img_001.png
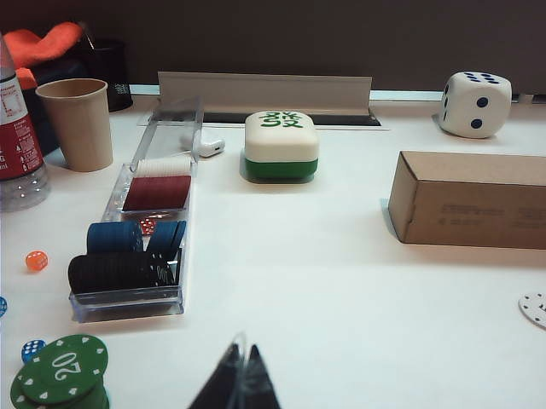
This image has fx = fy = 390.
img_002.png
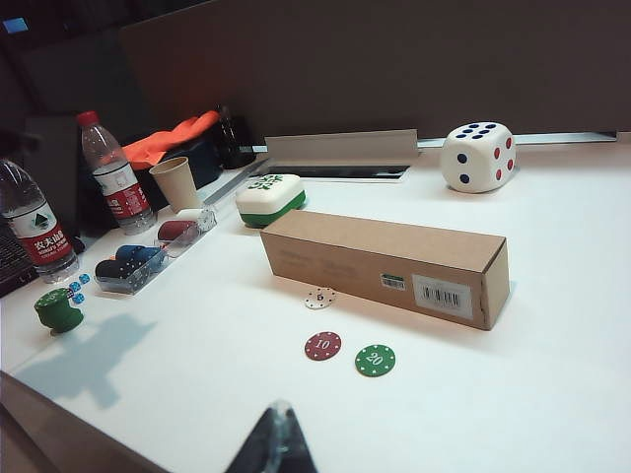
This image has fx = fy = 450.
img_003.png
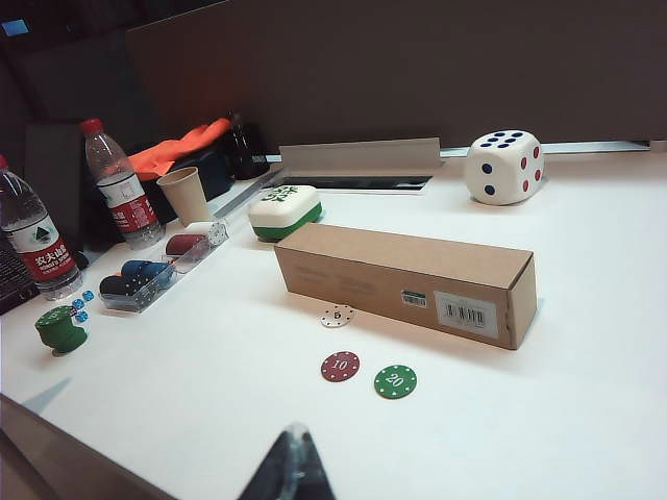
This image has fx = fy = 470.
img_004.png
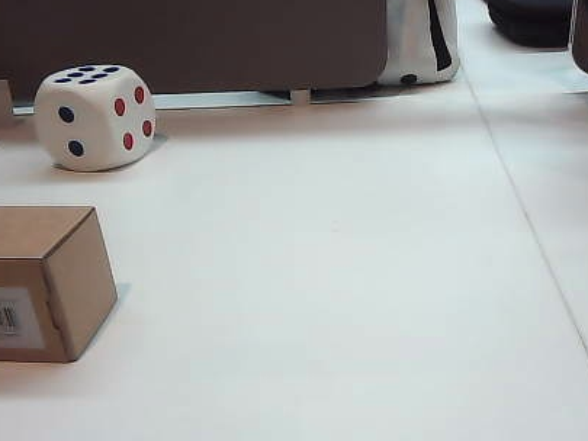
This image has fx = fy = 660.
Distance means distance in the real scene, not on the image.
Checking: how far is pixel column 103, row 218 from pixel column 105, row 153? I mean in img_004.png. 101 millimeters.
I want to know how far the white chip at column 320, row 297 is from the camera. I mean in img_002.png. 534 millimeters.
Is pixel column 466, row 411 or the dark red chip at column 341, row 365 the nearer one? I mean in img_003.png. Pixel column 466, row 411.
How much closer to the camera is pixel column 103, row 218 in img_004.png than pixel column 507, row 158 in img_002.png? 111 millimeters.
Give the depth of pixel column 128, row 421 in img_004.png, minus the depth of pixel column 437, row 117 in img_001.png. -336 millimeters.
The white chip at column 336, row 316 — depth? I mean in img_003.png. 533 millimeters.
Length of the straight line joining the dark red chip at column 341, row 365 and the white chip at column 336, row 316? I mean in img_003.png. 79 millimeters.
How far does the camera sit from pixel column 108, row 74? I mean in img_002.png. 3055 millimeters.
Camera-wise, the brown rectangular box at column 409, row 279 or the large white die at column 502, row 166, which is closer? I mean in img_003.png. The brown rectangular box.
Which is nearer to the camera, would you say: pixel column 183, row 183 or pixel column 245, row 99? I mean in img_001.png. Pixel column 183, row 183.
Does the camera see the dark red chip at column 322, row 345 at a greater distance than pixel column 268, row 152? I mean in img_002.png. No.
